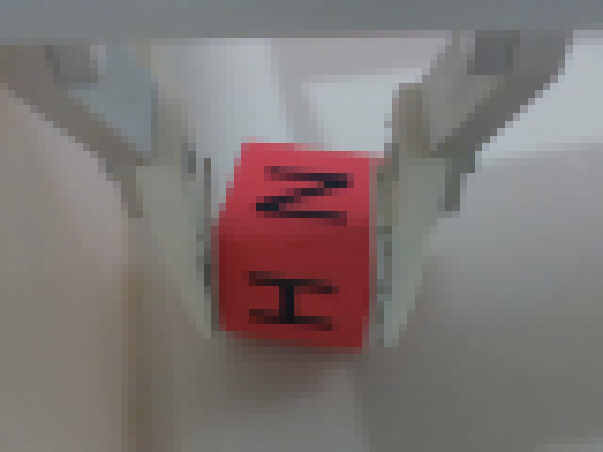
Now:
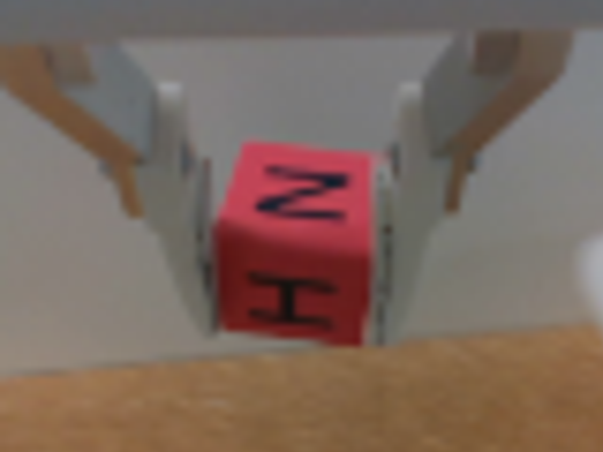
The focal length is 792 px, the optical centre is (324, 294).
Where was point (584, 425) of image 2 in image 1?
out of view
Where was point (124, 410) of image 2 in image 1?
out of view
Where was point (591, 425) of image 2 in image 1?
out of view
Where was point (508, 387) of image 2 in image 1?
out of view
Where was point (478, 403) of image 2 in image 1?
out of view
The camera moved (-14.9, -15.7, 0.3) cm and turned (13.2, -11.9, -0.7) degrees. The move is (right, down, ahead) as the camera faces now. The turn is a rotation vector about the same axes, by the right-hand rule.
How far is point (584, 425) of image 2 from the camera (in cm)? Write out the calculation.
Same point in image 1: out of view, so can't triangulate
Depth ≈ 40.0 cm
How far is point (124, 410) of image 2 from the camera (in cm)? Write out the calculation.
Same point in image 1: out of view, so can't triangulate
Depth ≈ 43.8 cm
